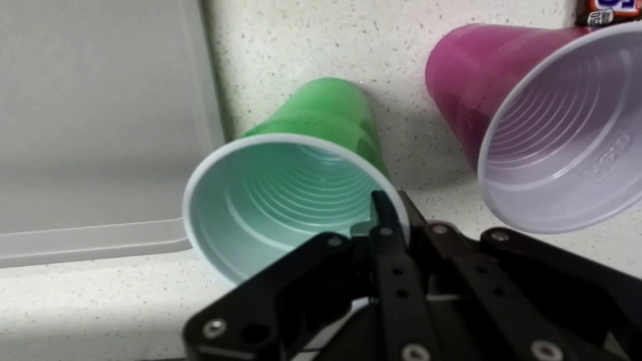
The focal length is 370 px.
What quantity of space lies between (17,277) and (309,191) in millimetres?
263

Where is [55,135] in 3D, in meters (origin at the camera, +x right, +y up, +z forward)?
(-0.176, 0.027, 0.240)

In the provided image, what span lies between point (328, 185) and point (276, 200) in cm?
4.1

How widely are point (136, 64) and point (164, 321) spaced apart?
23.9cm

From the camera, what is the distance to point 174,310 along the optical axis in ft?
1.104

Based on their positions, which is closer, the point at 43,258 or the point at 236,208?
the point at 236,208

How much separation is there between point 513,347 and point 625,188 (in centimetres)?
15.2

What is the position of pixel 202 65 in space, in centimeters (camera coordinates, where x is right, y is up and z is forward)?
(-7.1, 6.5, 21.4)

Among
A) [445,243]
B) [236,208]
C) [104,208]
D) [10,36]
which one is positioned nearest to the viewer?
[445,243]

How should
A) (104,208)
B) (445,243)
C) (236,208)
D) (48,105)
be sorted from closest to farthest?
(445,243) → (236,208) → (48,105) → (104,208)

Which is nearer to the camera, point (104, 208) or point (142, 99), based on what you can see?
point (142, 99)

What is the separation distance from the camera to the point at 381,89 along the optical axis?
25.0cm

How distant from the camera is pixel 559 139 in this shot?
202mm

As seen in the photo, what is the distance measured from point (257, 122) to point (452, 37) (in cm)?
13.6

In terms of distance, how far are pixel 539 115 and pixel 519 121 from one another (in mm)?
11

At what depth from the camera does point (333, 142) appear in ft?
0.424

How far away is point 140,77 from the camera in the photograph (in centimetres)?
22.8

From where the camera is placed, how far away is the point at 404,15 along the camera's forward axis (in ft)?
0.746

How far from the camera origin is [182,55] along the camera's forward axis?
0.730ft

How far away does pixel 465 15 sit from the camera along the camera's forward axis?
23.1 cm

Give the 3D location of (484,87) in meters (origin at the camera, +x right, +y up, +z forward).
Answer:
(0.070, 0.038, 0.159)

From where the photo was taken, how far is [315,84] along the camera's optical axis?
0.228m

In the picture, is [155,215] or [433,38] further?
[155,215]
